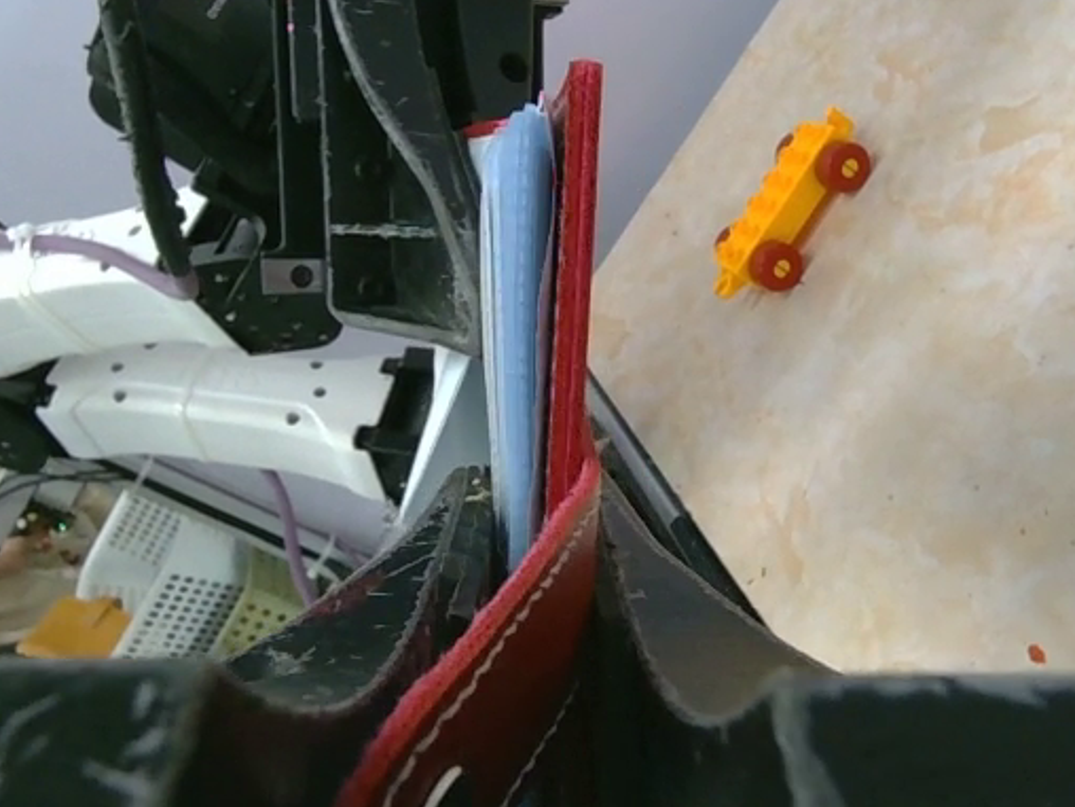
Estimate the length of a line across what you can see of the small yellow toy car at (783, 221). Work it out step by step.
True size ≈ 11.3 cm
Opposite edges: (735, 294), (850, 121)
Size in pixels = √((850 − 735)² + (294 − 121)²) = 208 px
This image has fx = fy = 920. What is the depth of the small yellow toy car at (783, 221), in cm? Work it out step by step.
Distance = focal length × true size ÷ size in pixels = 920 × 11.3 ÷ 208 = 50.0 cm
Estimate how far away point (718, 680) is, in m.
0.07
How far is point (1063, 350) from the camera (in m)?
0.34
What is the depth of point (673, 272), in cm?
63.9
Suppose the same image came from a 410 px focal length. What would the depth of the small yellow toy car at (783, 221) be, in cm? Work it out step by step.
Distance = focal length × true size ÷ size in pixels = 410 × 11.3 ÷ 208 = 22.3 cm
